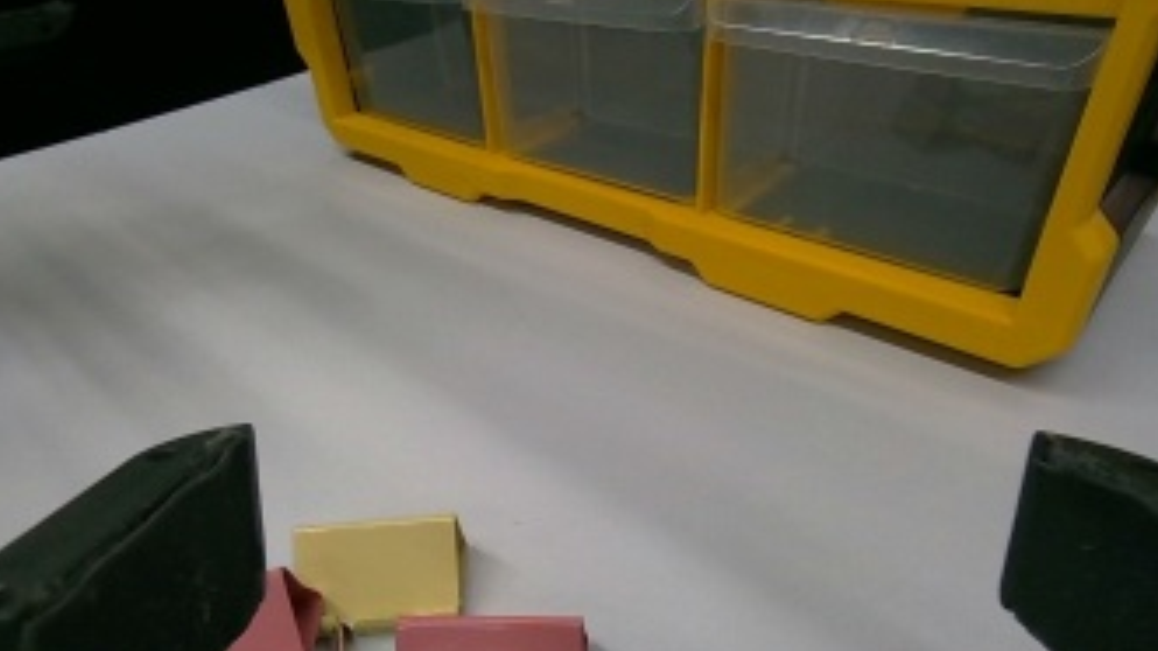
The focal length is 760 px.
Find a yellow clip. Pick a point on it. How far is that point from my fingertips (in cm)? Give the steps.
Where the fingertips would meet: at (615, 436), depth ≈ 11.2 cm
Yellow clip: at (379, 568), depth ≈ 18.8 cm
Ahead = object depth − fingertip depth = 18.8 − 11.2 = 7.6 cm
Right of the fingertips ≈ -5.2 cm
Down from the fingertips ≈ 3.7 cm
Straight-line distance = √(ahead² + right² + down²) = √(7.6² + (-5.2)² + 3.7²) = 9.9 cm
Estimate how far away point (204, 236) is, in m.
0.382
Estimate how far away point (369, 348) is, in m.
0.289
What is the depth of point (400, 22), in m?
0.373
